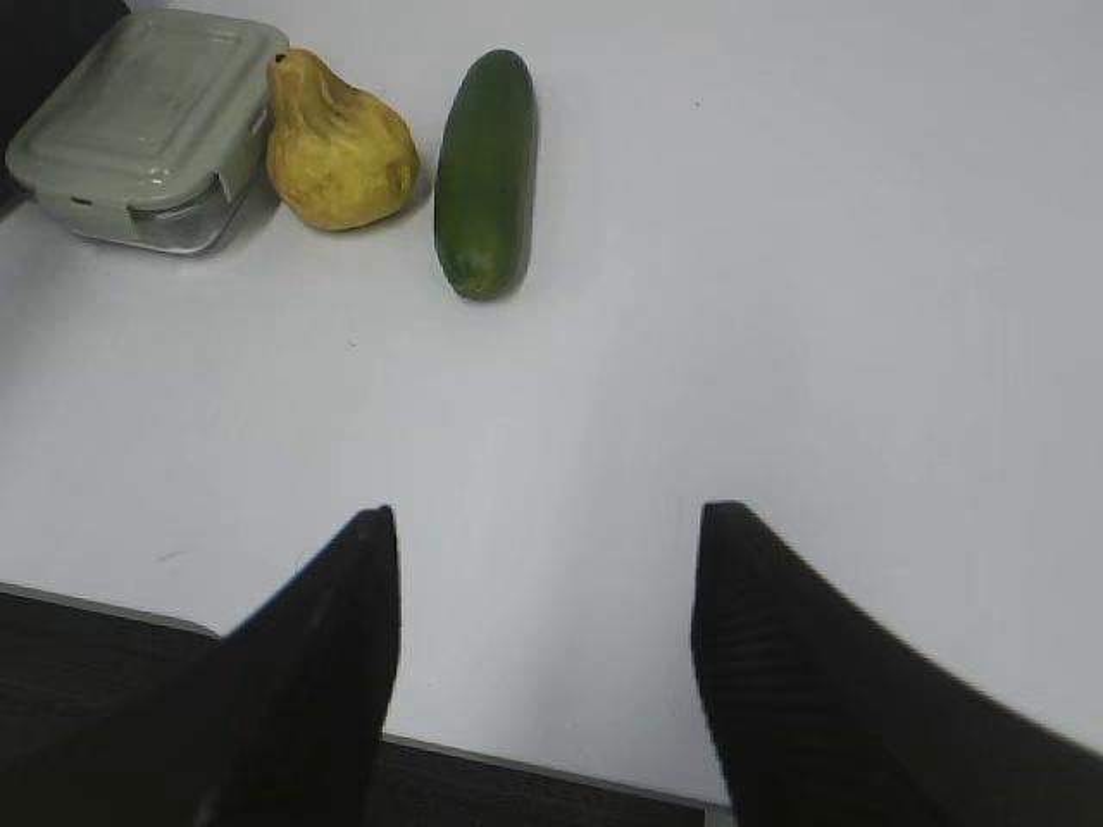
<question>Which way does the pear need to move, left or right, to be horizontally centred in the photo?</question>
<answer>right</answer>
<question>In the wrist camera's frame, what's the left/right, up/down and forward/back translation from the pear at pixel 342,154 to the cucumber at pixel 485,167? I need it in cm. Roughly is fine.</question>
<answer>right: 7 centimeters, then down: 0 centimeters, then forward: 2 centimeters</answer>
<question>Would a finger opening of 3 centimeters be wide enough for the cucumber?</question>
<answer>no</answer>
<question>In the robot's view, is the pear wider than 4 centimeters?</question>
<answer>yes</answer>
